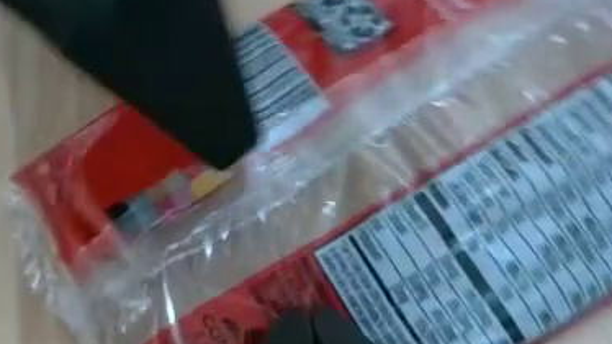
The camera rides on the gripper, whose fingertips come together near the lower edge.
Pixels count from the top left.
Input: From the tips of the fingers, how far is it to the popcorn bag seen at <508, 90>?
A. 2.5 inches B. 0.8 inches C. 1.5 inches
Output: A
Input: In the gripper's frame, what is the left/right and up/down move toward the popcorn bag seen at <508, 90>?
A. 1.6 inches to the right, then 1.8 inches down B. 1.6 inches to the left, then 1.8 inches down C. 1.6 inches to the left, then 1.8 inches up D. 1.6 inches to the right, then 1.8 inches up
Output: D
